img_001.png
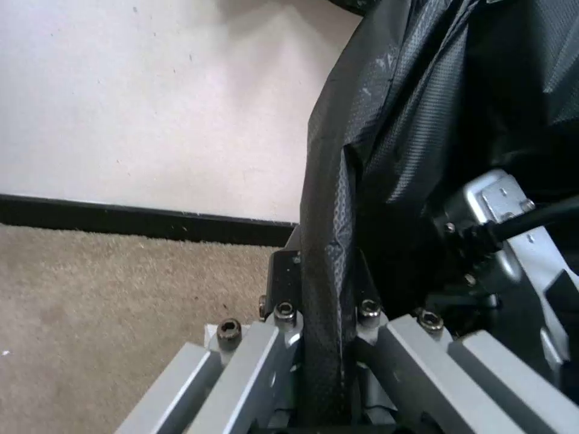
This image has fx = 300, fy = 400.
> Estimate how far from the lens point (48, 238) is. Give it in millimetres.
Around 551 millimeters
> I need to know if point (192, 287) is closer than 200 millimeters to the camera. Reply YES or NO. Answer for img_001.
NO
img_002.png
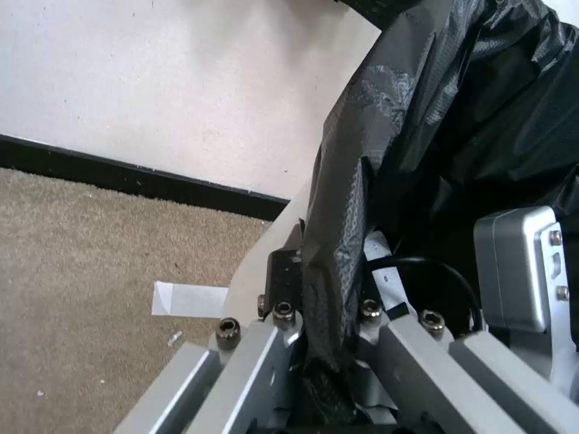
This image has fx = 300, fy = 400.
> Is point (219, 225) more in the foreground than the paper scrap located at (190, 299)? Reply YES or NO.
NO
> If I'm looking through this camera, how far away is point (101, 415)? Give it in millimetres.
Around 390 millimeters
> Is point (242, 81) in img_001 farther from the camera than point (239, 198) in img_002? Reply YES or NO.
NO
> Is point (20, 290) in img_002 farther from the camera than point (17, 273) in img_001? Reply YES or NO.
NO
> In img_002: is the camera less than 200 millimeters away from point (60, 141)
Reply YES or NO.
NO
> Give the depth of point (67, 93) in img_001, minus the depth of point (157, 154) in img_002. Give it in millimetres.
-116 millimeters
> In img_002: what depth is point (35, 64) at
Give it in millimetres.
Around 442 millimeters
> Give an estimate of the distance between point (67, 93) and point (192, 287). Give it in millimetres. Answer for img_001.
Around 311 millimeters
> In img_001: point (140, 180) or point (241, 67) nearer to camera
Point (241, 67)
